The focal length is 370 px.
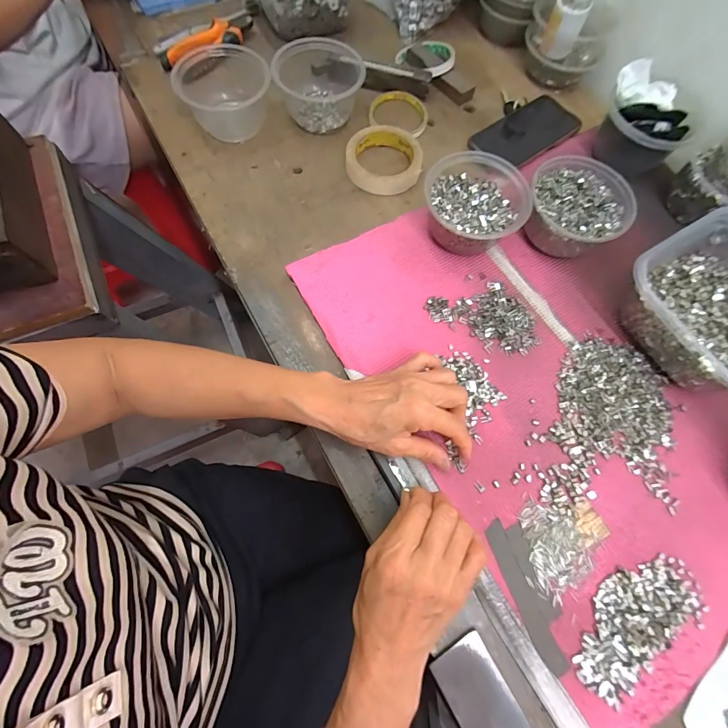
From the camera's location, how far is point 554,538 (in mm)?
343

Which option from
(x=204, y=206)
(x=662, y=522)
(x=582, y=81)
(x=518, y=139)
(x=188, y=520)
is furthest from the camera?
(x=518, y=139)

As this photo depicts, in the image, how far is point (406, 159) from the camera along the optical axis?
0.516 meters

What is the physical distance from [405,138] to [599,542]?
51.0 cm

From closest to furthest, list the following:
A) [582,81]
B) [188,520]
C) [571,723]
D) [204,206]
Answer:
[571,723], [188,520], [204,206], [582,81]

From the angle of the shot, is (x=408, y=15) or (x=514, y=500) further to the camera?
(x=408, y=15)

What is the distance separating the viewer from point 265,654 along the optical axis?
0.417 meters

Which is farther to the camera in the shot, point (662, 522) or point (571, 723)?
point (662, 522)

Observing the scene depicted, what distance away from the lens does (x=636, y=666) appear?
308 millimetres

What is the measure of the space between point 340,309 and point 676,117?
19.13 inches

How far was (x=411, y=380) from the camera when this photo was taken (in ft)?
1.055

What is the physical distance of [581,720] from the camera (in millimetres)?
299

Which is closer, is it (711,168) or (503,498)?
(503,498)

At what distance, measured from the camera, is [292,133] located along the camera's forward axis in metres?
0.509

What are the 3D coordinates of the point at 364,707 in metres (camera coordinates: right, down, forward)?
(0.001, 0.232, 0.251)

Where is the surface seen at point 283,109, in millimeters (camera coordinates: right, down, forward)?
(-112, -353, 519)

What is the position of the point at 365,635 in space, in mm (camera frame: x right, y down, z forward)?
(1, 190, 260)

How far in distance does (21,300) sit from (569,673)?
2.222ft

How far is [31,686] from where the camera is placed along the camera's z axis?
185 mm

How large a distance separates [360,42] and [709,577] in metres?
0.818

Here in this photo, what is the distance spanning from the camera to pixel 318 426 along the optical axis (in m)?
0.320

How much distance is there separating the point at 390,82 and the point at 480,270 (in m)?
0.320

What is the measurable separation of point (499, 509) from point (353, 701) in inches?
7.49
